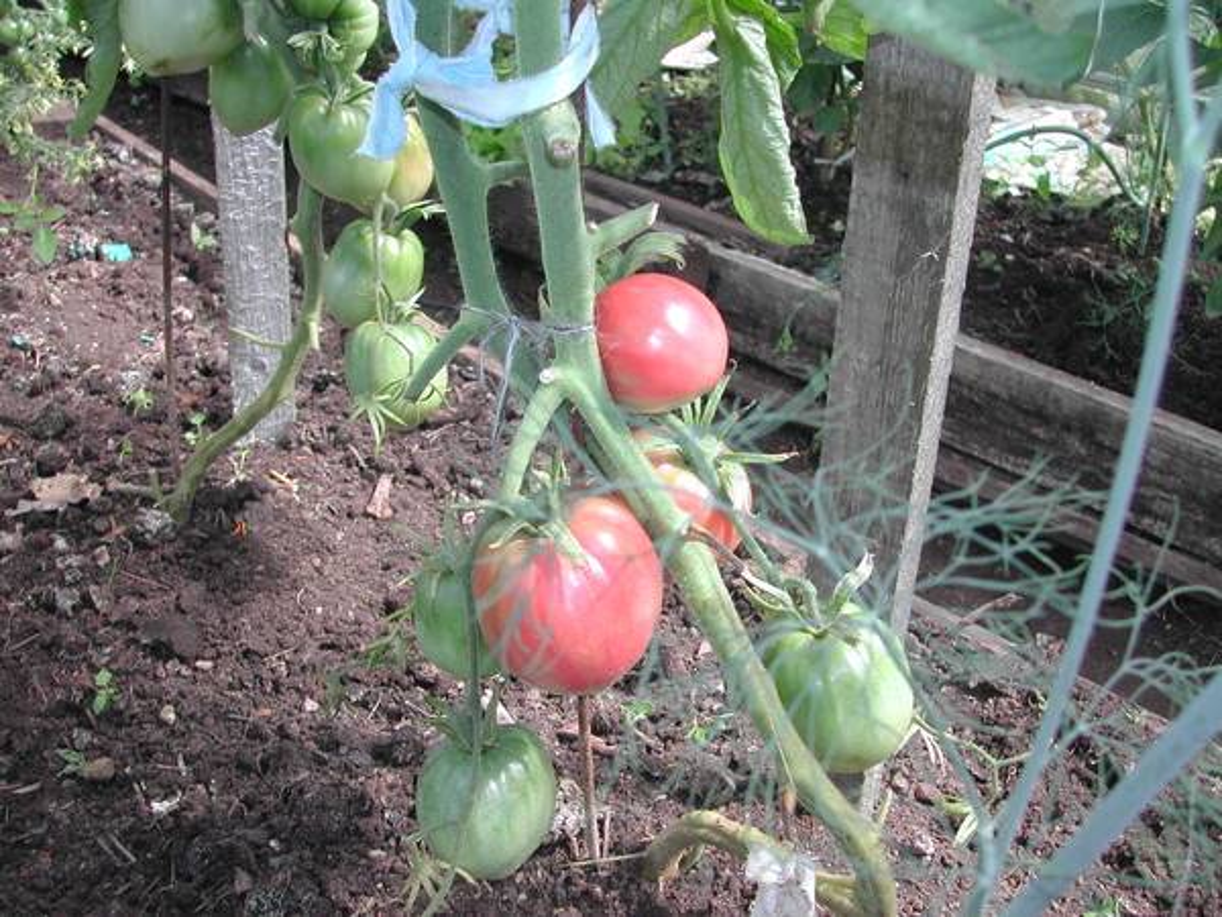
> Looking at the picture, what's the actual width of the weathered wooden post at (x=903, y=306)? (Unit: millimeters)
67mm
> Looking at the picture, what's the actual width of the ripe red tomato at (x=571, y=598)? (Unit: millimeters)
84mm
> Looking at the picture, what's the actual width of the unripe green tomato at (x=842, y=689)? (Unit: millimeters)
74mm
